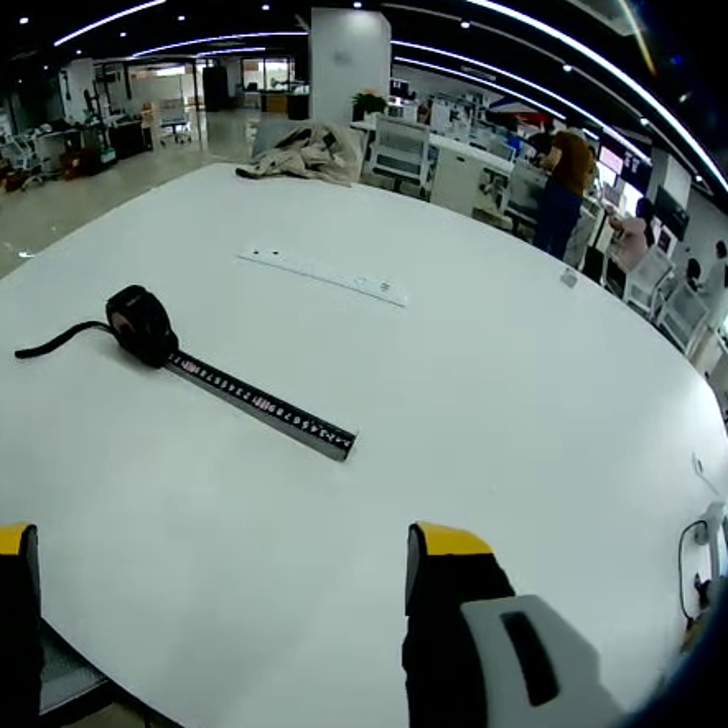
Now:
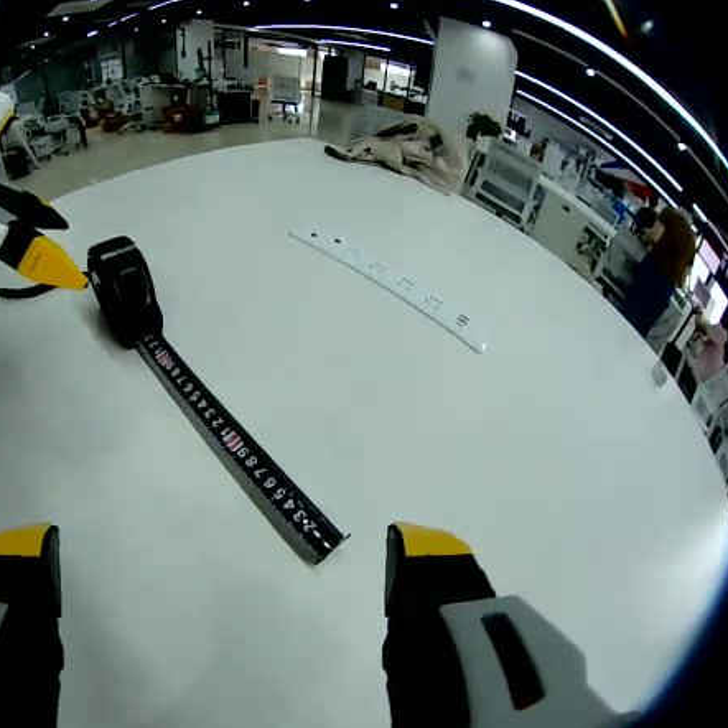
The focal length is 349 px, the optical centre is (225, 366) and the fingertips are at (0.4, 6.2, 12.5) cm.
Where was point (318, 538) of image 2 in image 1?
[339, 441]
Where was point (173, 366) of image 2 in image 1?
[200, 370]
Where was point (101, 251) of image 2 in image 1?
[123, 300]
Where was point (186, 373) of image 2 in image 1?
[212, 371]
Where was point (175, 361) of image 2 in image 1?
[200, 366]
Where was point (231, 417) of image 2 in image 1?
[255, 389]
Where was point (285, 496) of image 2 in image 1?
[310, 425]
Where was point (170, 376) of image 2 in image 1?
[200, 377]
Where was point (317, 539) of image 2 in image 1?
[338, 442]
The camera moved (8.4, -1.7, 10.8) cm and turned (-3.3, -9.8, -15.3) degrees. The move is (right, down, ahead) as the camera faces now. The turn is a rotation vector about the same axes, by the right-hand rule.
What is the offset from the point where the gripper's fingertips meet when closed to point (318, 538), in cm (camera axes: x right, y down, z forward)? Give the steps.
In image 1: (339, 441)
Lens distortion: too large to triangulate
Estimated depth ~ 19.1 cm
Right of the camera ~ 5.7 cm
Down from the camera ~ 10.6 cm
Offset = (right, down, depth) - fingertips = (5.7, 10.6, 19.1) - (0.4, 6.2, 12.5) = (5.3, 4.4, 6.6) cm
If I closed now, would that point be between the fingertips? no
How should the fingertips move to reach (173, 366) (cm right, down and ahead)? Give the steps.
In image 1: (200, 370)
Lens distortion: small
Corrected for the turn = (200, 370) rotated by (3.3, 9.8, 15.3) degrees = (262, 351)
Parallax in x = 262 - 173 = 89 px
Pixels from centre = 262 - 225 = 37 px
Depth = (focal length * move right - pixels from centre * move ahead) / parallax = (349 * 8.4 - 37 * 10.8) / 89 = (2931.6 - 399.6) / 89 = 2532 / 89 = 28.4 cm
Right of the camera = (x - centre x) * depth / focal length = (173 - 225) * 28.4 / 349 = -4.2 cm
Down from the camera = (y - centre y) * depth / focal length = (366 - 366) * 28.4 / 349 = 0.0 cm
Offset = (right, down, depth) - fingertips = (-4.2, 0.0, 28.4) - (0.4, 6.2, 12.5) = (-4.6, -6.2, 15.9) cm
If I closed now, would that point be between the fingertips? no
